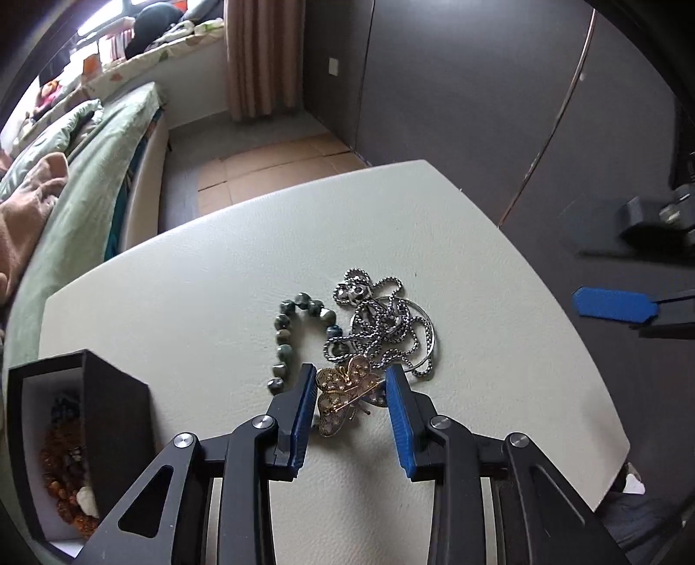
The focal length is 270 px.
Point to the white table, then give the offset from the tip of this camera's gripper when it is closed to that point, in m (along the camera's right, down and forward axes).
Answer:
[208,278], offset (-0.095, -0.051, 0.033)

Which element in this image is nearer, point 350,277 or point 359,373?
point 359,373

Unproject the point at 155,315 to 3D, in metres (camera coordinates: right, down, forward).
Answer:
(-0.130, 0.009, 0.145)

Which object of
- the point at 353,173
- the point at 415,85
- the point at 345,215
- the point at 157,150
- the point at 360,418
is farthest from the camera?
the point at 157,150

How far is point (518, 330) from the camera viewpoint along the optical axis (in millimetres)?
158

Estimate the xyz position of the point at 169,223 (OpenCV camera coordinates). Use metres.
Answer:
(-0.651, -0.285, 0.778)

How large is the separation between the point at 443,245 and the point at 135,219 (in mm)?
657

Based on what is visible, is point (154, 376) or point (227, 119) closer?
point (154, 376)

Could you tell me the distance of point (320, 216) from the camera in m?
0.197

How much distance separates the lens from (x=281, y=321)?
0.480 feet

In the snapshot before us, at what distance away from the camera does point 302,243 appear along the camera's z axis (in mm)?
183

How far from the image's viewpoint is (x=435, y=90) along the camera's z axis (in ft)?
1.713

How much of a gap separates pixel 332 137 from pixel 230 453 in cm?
135.7

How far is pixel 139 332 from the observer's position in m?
0.138

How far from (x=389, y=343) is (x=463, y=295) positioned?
6.4 cm

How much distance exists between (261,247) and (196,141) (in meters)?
1.457

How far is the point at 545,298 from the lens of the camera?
0.172 meters

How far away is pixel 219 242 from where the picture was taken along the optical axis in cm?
17.9
